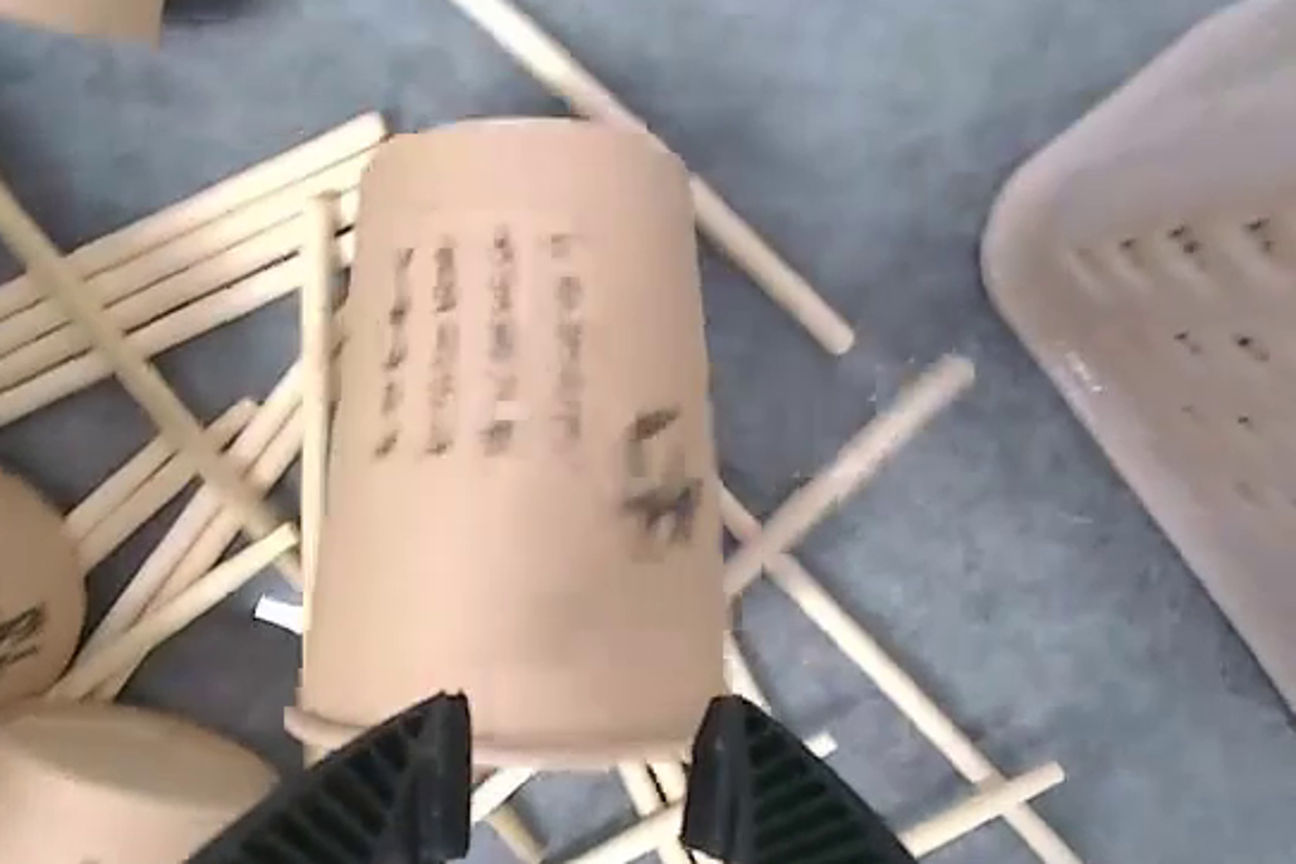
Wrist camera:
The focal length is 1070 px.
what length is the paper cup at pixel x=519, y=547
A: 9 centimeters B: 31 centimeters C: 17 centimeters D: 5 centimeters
A
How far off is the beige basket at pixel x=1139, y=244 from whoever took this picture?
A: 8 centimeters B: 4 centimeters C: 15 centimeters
C
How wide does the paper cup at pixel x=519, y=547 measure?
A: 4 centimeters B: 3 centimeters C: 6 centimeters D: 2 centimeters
C
